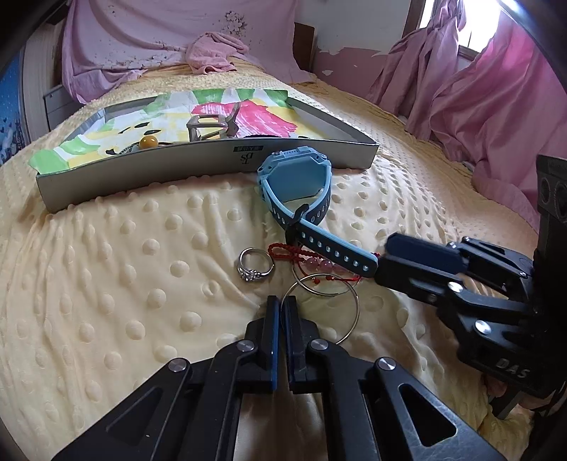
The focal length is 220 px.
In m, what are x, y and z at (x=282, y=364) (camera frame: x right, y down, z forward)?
(0.001, 0.053, 0.088)

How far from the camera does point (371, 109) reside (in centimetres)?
83.6

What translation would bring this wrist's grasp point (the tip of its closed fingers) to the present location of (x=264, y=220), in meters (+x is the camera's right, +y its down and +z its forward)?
(-0.010, -0.052, 0.010)

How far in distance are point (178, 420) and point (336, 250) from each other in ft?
0.330

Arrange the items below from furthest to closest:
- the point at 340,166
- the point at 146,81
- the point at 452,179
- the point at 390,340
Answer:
the point at 146,81 > the point at 452,179 > the point at 340,166 > the point at 390,340

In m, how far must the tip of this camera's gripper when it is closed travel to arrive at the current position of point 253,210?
0.064

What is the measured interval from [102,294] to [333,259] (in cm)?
12.6

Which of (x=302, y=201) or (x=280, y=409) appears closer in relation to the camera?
(x=280, y=409)

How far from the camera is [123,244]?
0.104 meters

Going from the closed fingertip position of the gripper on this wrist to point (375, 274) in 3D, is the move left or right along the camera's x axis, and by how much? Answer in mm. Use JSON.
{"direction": "right", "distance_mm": 49}

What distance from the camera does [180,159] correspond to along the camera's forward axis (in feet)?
0.435

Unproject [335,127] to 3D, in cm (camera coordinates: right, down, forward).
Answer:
(8.0, -17.4, 27.7)

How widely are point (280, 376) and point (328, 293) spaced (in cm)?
5.1

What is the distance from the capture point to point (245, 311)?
3.99 inches

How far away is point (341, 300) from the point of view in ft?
0.367

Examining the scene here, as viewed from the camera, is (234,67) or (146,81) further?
(234,67)

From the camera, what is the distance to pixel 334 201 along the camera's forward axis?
168mm

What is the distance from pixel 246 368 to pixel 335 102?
42.99 inches

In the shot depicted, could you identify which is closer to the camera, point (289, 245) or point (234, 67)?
point (289, 245)

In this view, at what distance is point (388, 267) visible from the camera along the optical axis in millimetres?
99

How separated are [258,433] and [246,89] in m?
0.438

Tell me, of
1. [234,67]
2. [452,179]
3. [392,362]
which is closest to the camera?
[392,362]

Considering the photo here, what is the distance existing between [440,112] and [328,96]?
1.952 ft

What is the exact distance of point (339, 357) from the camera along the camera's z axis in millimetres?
69

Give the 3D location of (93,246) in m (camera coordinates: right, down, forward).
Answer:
(-0.112, 0.000, 0.095)

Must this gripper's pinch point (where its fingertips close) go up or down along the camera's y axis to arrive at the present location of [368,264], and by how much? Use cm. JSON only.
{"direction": "up", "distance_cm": 2.6}

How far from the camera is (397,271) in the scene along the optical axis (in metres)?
0.096
